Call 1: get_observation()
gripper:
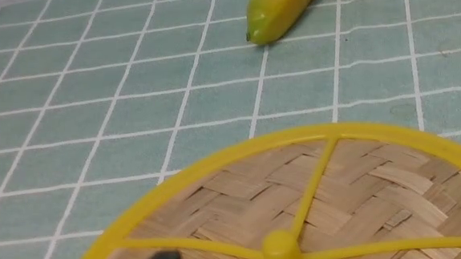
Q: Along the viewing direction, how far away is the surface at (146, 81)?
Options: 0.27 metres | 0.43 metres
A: 0.43 metres
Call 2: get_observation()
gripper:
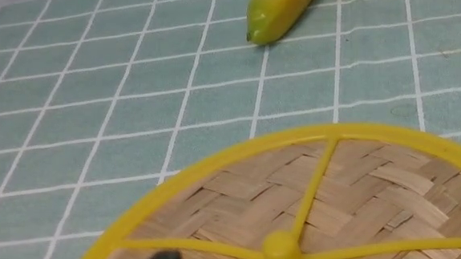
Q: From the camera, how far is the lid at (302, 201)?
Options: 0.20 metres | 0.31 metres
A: 0.31 metres
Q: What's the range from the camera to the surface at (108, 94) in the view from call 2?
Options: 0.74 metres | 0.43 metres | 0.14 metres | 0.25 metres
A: 0.43 metres
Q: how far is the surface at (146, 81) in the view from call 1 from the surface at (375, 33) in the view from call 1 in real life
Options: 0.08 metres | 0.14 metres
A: 0.14 metres
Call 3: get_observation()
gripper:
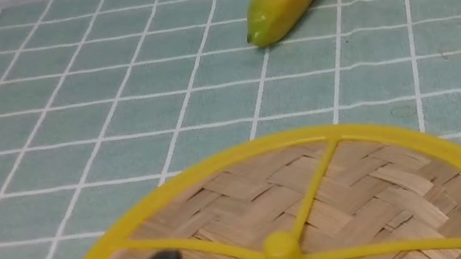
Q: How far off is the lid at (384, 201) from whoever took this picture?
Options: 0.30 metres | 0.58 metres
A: 0.30 metres
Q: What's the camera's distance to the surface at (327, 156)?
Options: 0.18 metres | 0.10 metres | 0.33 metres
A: 0.33 metres
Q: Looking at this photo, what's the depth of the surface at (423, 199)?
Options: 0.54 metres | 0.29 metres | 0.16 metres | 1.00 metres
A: 0.29 metres
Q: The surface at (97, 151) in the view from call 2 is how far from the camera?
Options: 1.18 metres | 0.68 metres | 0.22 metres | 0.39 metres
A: 0.39 metres
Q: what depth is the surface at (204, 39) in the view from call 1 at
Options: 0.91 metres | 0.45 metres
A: 0.45 metres
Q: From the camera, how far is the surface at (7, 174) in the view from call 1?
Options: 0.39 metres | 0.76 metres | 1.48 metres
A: 0.39 metres
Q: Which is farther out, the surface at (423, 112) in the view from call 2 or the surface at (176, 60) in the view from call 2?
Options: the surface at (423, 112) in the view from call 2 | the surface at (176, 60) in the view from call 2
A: the surface at (176, 60) in the view from call 2
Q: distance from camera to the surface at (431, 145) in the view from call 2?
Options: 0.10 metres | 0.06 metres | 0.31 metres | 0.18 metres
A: 0.31 metres
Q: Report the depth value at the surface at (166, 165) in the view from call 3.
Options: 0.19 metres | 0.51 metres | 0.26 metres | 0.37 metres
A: 0.37 metres
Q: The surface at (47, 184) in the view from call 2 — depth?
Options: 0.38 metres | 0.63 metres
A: 0.38 metres
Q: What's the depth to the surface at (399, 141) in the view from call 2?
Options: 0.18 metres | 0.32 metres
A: 0.32 metres
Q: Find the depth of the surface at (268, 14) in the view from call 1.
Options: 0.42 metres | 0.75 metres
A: 0.42 metres
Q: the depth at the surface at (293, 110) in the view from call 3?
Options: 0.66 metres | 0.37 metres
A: 0.37 metres
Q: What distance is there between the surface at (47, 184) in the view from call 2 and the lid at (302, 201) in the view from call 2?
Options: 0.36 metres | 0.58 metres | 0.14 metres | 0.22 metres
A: 0.14 metres
